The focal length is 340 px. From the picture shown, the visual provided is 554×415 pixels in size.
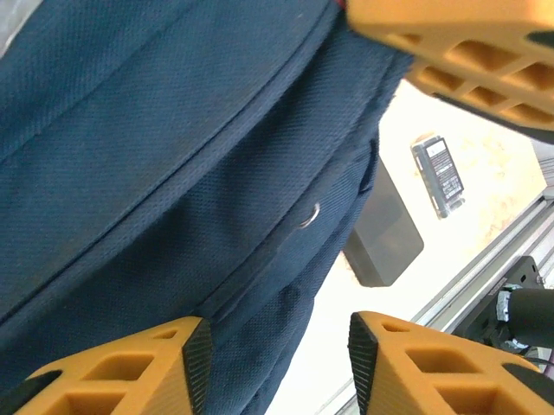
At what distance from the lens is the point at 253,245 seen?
0.09 meters

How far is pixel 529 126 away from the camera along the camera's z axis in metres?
0.09

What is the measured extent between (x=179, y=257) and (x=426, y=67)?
3.19 inches

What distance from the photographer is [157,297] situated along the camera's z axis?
3.74 inches

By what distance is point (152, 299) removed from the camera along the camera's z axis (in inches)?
3.75

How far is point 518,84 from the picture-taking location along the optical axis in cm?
6.7

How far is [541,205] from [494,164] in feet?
0.52

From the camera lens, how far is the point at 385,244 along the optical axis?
28.3cm

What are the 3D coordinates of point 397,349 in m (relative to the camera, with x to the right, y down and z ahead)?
(0.026, 0.030, 0.069)

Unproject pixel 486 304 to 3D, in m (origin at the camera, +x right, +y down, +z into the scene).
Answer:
(0.238, 0.112, 0.374)

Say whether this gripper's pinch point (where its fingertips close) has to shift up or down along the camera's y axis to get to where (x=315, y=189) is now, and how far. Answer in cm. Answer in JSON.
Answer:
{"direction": "up", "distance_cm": 3.8}

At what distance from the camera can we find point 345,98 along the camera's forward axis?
0.08 m

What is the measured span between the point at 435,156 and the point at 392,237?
0.14 meters

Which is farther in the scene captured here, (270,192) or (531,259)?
(531,259)

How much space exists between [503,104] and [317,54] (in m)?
0.05

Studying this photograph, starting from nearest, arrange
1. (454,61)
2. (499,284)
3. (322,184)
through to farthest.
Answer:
(454,61) < (322,184) < (499,284)

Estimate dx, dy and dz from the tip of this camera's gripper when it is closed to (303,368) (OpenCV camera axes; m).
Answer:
(0.022, 0.088, 0.157)

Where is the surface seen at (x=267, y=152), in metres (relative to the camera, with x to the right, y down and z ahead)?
(-0.002, -0.013, 0.086)

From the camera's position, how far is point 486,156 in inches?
17.67

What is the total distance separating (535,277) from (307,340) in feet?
1.24

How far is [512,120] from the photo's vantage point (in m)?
0.09

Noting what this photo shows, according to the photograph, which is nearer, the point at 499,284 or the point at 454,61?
the point at 454,61

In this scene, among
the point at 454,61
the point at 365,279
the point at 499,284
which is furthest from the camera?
the point at 499,284

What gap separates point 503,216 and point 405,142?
20.3 centimetres

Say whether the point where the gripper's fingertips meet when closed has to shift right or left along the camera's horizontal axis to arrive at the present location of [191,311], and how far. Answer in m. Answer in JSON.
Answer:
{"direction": "left", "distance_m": 0.024}

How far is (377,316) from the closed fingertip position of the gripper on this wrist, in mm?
28

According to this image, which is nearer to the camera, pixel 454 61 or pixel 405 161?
pixel 454 61
